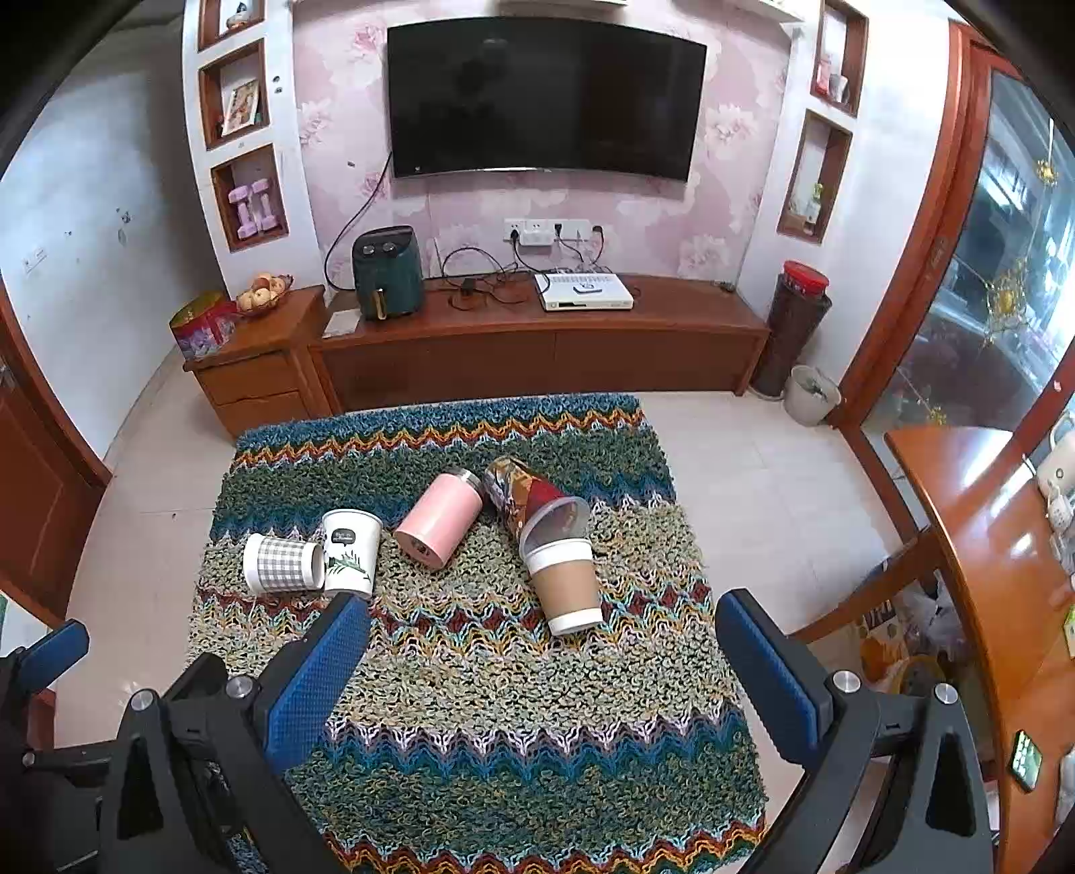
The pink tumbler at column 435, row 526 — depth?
It's roughly 42.3 cm from the lens.

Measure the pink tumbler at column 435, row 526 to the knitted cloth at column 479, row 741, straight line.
~22.8 cm

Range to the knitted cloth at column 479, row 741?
34.0 cm, roughly.

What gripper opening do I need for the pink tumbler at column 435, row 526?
Looks like 6.4 cm.

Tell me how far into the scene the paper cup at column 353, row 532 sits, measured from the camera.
Estimated at 40.5 cm.

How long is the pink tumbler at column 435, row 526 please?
Estimated 11.8 cm.

